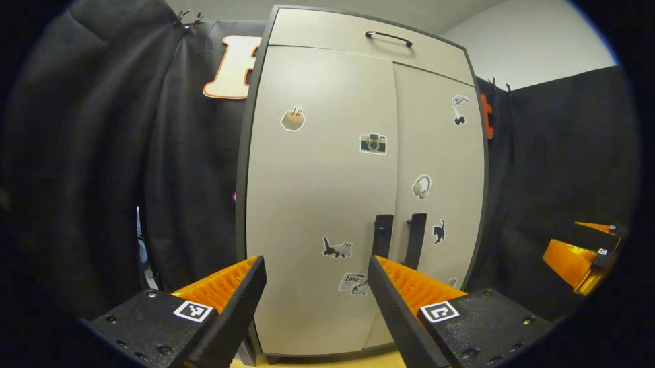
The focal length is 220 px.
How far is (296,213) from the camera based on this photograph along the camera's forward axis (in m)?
0.323

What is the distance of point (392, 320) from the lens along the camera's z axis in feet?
0.288

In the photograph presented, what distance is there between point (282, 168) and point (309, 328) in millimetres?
357

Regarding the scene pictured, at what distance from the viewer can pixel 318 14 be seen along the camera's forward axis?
0.323m

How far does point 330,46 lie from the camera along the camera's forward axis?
331 mm

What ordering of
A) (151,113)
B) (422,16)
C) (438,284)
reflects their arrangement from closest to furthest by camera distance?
(438,284)
(151,113)
(422,16)

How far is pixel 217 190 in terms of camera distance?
2.049 feet

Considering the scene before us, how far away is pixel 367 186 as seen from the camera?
1.129 ft

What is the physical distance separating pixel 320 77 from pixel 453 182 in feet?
1.126

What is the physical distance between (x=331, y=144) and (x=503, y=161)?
41.03 inches

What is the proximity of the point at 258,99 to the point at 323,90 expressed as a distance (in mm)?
109

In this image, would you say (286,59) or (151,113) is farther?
(151,113)

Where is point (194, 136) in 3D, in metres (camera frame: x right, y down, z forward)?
(-0.432, -0.165, 0.586)

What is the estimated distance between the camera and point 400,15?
3.964 ft

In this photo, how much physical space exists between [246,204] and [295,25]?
0.402 metres

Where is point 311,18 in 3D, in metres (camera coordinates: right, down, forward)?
(-0.029, -0.389, 0.321)

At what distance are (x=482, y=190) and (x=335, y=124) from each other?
367 millimetres

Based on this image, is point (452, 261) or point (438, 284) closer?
point (438, 284)

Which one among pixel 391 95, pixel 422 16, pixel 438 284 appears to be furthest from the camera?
pixel 422 16

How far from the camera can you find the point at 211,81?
0.572m

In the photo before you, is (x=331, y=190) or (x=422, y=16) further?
(x=422, y=16)

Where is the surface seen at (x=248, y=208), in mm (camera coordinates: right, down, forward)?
(-119, 45, 310)

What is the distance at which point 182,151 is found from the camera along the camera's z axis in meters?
0.576
